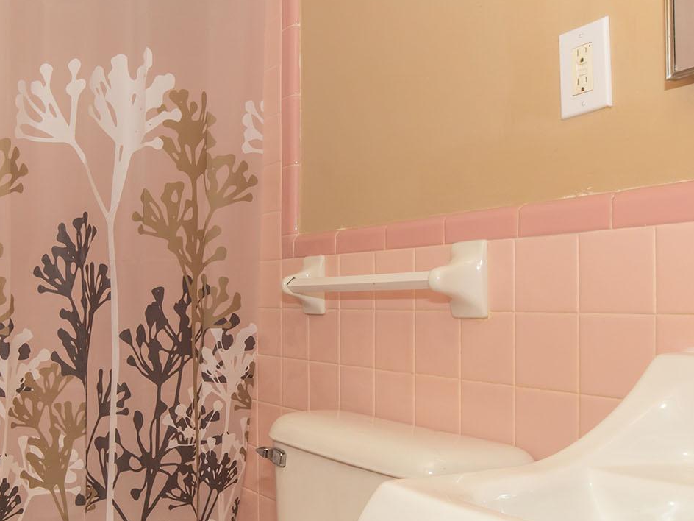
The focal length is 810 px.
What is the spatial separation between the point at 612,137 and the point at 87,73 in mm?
951

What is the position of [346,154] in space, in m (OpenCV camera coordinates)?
(-0.02, -0.21, 1.65)

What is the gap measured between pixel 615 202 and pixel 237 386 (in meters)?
0.88

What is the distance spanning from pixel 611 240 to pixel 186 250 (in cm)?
83

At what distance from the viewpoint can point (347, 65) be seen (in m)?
1.66

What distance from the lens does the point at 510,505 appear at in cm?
84

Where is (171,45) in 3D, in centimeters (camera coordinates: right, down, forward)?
(-37, -45, 169)

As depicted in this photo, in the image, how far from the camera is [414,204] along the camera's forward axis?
4.87 ft

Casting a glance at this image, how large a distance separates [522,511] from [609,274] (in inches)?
16.7

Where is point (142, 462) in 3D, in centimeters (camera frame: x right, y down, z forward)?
(-42, 42, 161)

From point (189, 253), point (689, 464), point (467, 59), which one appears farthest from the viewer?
point (189, 253)

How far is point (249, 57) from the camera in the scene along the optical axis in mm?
1806

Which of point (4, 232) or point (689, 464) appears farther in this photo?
point (4, 232)

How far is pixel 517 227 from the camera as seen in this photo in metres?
1.29

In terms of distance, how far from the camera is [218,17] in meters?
1.77

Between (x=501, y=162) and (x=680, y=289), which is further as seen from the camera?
(x=501, y=162)

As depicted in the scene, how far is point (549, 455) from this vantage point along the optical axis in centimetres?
122

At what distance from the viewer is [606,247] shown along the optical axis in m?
1.18

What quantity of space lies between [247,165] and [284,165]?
80 millimetres

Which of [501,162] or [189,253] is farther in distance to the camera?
[189,253]

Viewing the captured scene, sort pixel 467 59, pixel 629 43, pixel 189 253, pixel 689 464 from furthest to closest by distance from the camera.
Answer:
pixel 189 253
pixel 467 59
pixel 629 43
pixel 689 464

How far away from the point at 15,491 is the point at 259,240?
761 millimetres

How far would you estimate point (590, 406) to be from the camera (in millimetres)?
1181
